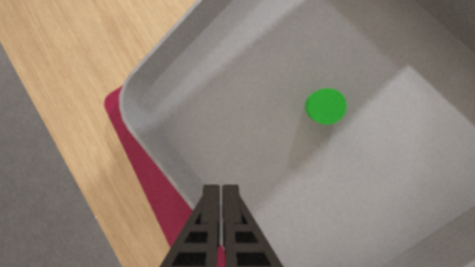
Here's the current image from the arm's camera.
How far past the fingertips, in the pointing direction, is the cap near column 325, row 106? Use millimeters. ~106 mm
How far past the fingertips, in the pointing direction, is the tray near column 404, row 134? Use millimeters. ~112 mm
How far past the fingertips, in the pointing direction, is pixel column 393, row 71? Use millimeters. ~133 mm
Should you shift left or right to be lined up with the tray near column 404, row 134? right
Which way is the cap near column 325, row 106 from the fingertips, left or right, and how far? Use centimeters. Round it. 8 cm right
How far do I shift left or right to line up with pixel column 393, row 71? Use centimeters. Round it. 14 cm right
